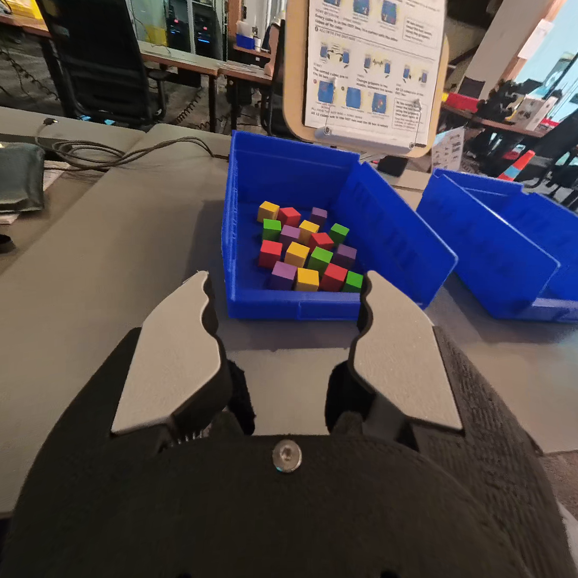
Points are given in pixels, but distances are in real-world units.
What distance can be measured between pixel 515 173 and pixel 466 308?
7.113ft

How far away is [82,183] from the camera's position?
1.395 ft

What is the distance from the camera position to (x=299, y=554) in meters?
0.038

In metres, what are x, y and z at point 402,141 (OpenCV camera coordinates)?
(0.225, -0.293, 0.483)

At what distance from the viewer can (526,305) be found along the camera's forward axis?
0.291m

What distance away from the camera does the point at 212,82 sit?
2.026 metres

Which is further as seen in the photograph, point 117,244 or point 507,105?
point 507,105

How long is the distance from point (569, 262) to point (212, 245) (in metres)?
0.575

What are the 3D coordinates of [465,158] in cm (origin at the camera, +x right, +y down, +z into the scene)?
(294.9, -218.5, 405.0)

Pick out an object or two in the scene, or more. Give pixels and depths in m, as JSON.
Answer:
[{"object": "blue bin", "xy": [291, 308], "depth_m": 0.229}]

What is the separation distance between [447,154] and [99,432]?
326.5cm

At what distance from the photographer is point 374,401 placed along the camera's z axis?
65mm

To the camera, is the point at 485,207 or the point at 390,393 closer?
the point at 390,393

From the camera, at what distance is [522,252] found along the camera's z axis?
297 millimetres

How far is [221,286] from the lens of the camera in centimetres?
28.2

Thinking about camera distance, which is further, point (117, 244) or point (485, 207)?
point (485, 207)

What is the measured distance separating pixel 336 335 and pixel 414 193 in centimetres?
54.9

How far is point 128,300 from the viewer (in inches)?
9.63
